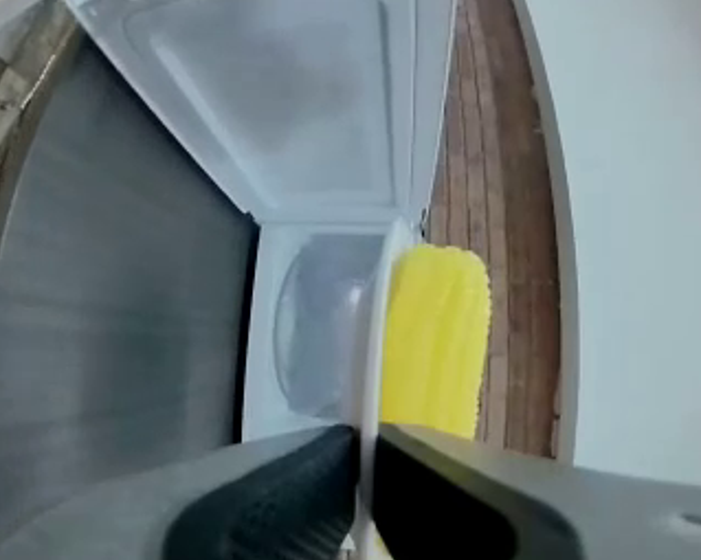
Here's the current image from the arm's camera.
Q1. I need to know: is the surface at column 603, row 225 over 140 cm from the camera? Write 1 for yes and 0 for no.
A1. 0

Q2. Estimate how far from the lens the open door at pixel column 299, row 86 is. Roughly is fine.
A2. around 22 cm

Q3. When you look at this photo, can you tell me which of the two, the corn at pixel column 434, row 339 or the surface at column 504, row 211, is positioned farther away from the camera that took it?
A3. the surface at column 504, row 211

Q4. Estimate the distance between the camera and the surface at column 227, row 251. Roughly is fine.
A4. around 42 cm

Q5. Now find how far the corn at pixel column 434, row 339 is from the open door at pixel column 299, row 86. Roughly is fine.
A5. around 20 cm

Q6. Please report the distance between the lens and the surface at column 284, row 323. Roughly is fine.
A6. around 50 cm

